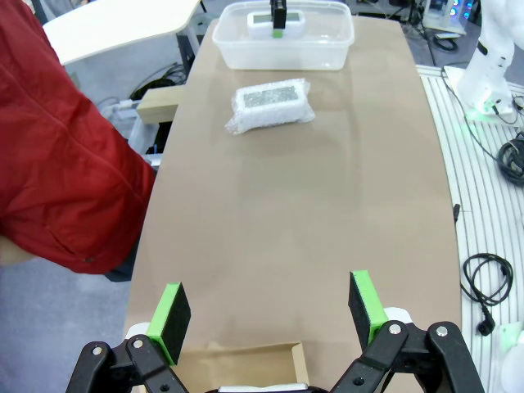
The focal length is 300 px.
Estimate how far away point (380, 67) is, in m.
0.664
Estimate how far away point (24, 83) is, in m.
0.361
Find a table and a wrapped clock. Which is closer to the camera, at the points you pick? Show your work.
Table: pixel (311, 230), depth: about 51.2 cm
Wrapped clock: pixel (272, 106), depth: about 56.8 cm
Depths: 51.2 < 56.8
Closer: table
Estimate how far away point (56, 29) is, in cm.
109.3
